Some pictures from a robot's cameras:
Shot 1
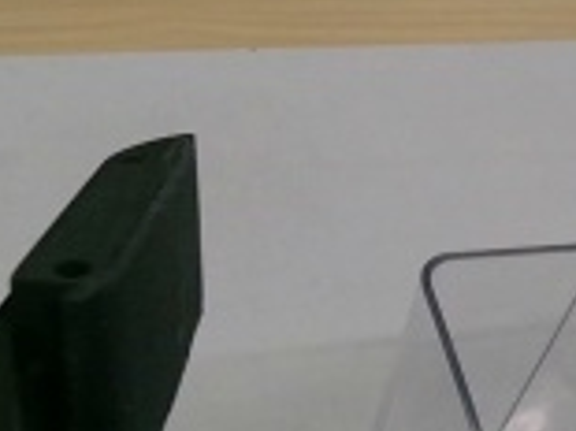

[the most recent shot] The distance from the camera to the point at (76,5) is 42 centimetres.
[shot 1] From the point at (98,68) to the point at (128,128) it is 4 centimetres.
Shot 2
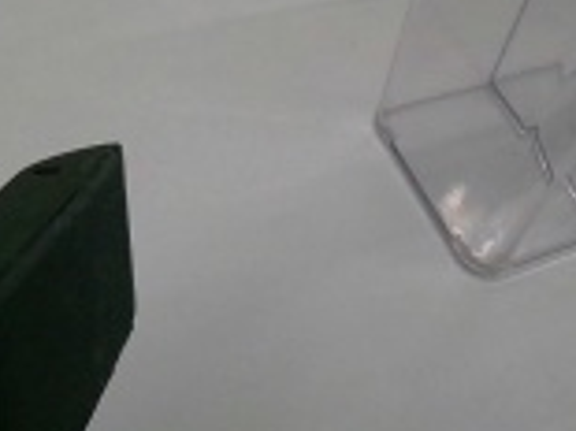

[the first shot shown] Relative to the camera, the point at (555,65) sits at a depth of 39 centimetres.
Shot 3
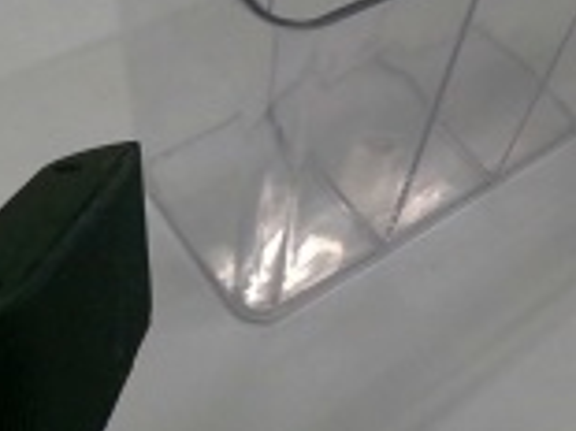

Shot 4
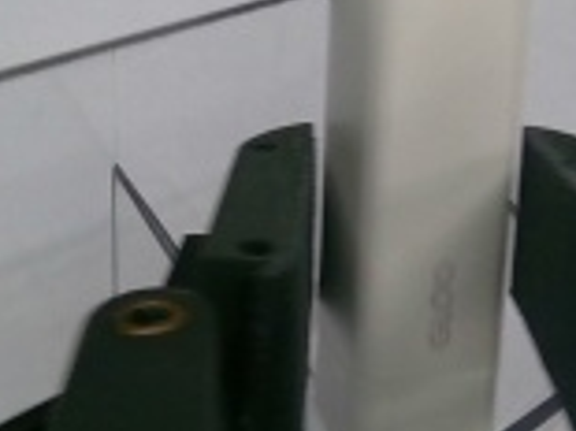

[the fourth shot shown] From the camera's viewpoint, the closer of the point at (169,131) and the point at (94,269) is the point at (169,131).
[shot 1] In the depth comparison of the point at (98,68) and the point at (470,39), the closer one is the point at (98,68).
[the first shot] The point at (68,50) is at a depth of 39 centimetres.
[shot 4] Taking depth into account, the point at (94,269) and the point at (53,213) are 9 centimetres apart.
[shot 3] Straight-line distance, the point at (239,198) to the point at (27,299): 10 centimetres.
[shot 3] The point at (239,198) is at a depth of 17 centimetres.
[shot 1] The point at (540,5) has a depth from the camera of 46 centimetres.
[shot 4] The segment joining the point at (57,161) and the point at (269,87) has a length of 3 centimetres.
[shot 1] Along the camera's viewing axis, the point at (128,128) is 33 centimetres out.
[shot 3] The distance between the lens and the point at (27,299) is 7 centimetres.
